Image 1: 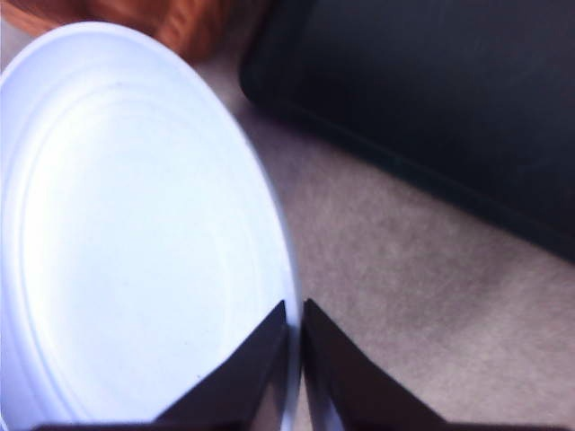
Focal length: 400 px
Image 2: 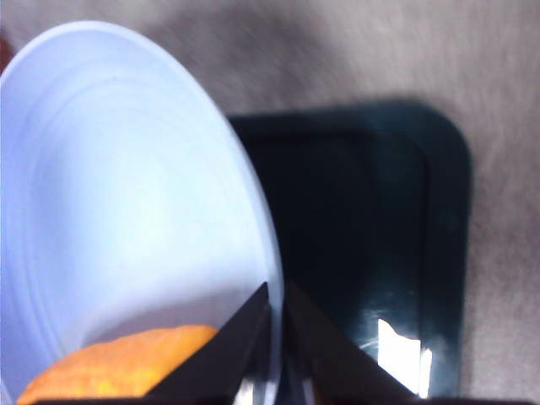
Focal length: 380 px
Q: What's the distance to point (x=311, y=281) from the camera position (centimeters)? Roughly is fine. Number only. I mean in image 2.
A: 16
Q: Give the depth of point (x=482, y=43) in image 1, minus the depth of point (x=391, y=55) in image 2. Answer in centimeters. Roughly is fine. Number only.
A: 8
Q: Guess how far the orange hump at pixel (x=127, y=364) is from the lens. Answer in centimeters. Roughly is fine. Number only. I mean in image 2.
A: 12
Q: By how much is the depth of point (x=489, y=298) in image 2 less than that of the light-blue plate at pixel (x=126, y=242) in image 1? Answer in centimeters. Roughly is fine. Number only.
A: 4
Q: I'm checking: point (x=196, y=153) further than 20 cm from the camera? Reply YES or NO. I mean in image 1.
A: NO
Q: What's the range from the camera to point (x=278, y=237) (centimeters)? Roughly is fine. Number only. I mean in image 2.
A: 17
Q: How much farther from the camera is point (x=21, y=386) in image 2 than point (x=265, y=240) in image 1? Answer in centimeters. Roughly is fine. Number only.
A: 5
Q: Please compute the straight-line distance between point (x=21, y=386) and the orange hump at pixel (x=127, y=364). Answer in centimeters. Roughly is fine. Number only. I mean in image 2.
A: 12
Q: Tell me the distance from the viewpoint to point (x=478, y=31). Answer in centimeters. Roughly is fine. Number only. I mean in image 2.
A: 13
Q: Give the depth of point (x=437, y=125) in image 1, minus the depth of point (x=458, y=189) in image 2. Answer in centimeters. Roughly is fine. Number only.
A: 10
